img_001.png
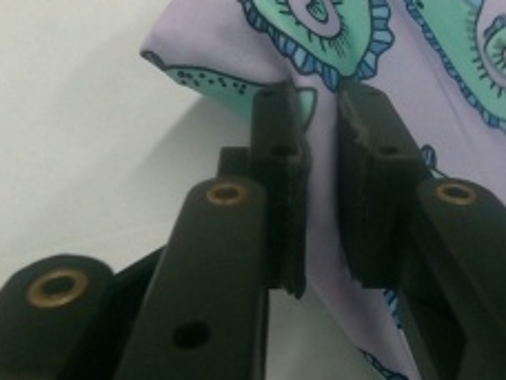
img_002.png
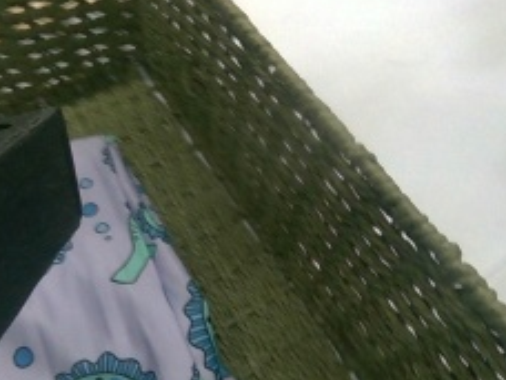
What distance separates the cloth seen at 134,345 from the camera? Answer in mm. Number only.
196
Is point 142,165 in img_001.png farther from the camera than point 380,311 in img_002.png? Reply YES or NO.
NO.
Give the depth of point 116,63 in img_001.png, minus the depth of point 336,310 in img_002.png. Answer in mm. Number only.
-73
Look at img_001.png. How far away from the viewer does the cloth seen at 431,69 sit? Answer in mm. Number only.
127
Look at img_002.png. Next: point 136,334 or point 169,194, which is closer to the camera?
point 136,334
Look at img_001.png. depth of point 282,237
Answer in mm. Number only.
85
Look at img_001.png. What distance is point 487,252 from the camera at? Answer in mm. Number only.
65
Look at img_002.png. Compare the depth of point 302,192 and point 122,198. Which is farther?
point 122,198
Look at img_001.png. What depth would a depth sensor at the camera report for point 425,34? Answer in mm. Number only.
129
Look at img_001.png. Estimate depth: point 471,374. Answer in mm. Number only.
62
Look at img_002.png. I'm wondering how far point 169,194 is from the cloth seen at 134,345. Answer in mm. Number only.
96
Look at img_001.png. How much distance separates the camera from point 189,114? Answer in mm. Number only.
140
